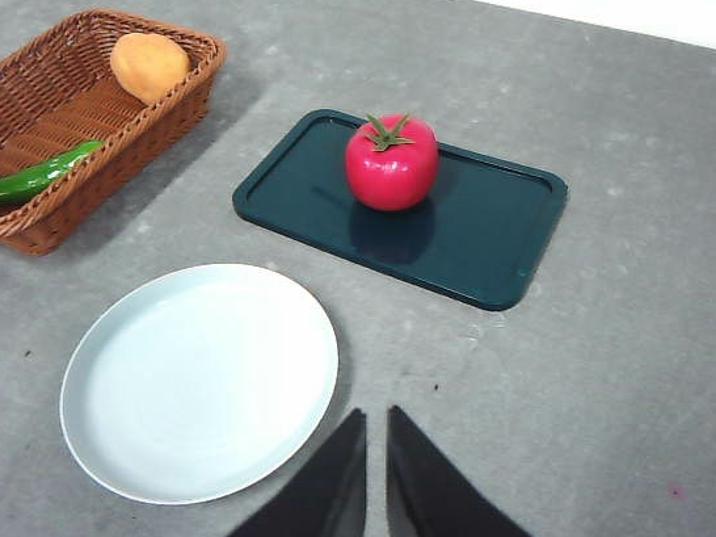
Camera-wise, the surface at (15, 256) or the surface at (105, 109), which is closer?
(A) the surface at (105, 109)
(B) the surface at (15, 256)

B

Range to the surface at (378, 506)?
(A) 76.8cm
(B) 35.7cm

B

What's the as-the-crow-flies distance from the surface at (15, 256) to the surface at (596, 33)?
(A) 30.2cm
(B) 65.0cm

B

